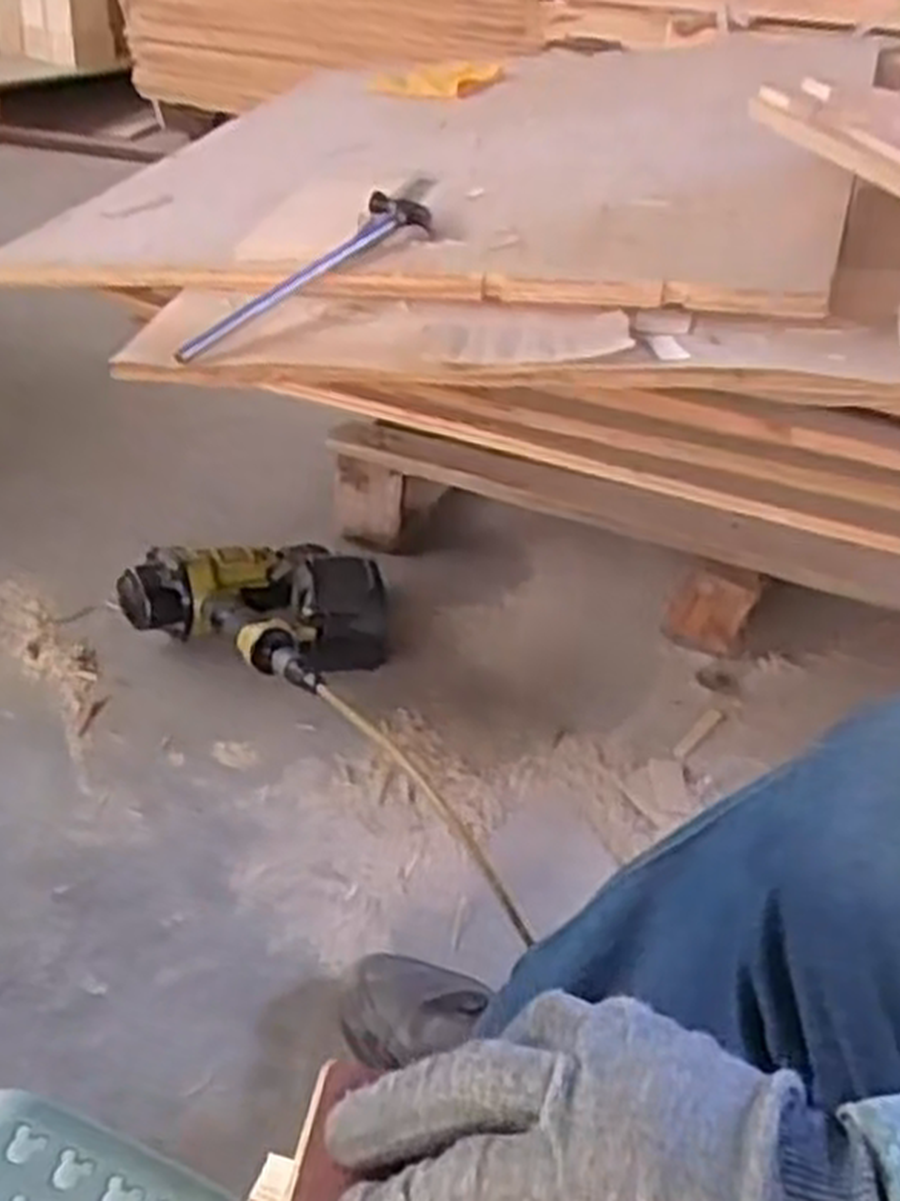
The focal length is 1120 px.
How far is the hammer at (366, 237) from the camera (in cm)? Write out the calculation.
Edge pixels: (176, 351), (432, 214)
Real size across the line of sight ≈ 30.5 cm
Apparent size = √((432 − 176)² + (351 − 214)²) = 290 px
Distance = focal length × real size / apparent size = 1120 × 30.5 / 290 = 117.8 cm
